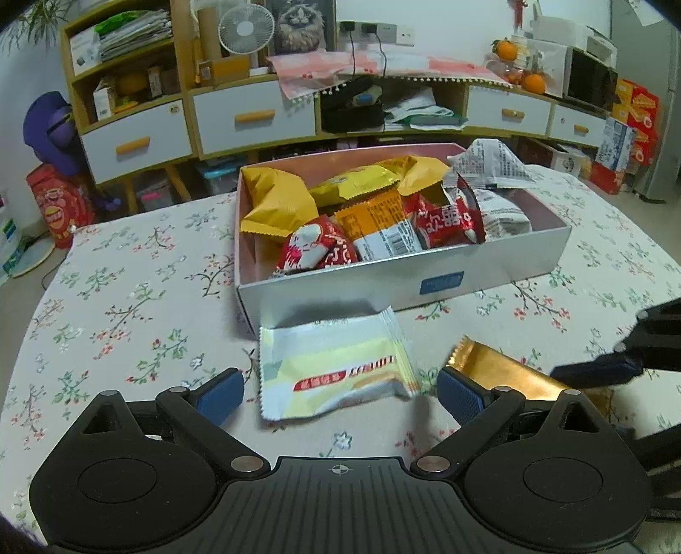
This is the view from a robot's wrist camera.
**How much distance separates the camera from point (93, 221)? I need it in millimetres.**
923 mm

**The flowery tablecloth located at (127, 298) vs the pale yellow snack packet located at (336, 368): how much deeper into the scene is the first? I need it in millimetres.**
61 mm

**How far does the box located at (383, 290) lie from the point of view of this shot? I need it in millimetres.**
193 mm

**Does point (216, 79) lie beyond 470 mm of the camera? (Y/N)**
Y

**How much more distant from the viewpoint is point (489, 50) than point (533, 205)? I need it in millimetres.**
765 mm

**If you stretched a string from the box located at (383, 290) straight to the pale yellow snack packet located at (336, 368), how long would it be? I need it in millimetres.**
57 mm

